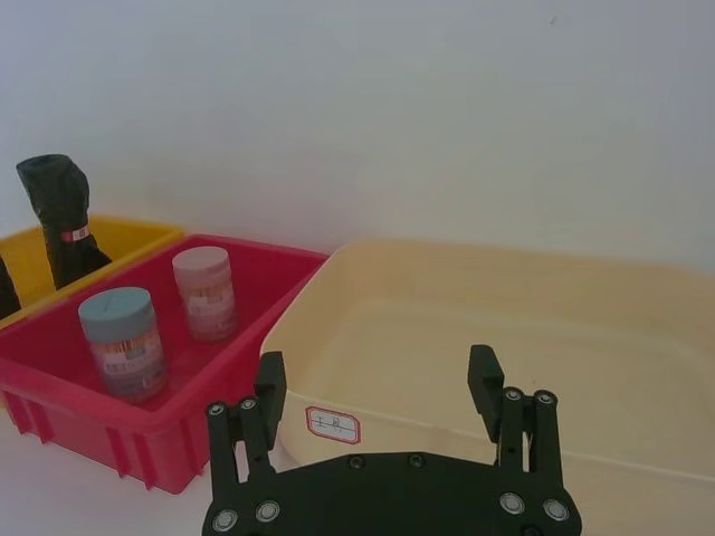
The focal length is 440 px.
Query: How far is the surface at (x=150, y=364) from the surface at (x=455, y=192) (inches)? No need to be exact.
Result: about 12 inches
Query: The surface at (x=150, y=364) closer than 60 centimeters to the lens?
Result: yes
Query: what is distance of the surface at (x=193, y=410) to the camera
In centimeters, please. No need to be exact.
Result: about 26 centimeters
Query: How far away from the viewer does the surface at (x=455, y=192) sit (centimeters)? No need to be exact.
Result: about 42 centimeters
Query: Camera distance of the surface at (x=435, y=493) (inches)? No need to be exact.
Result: about 4 inches
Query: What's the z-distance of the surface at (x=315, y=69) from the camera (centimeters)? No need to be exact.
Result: about 41 centimeters
